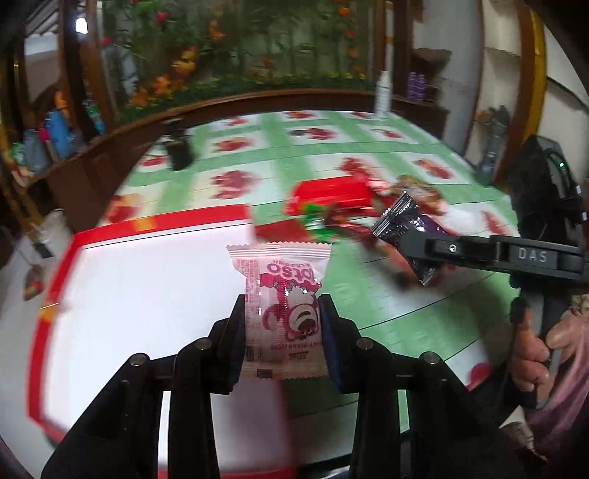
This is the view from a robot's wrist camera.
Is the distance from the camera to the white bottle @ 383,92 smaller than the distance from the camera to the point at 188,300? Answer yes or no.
No
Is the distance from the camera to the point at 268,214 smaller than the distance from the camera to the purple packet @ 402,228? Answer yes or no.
No
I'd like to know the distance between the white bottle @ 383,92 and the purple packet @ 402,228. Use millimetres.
About 684 mm
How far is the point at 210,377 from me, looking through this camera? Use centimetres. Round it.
About 7 cm
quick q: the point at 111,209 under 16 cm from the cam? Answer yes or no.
No
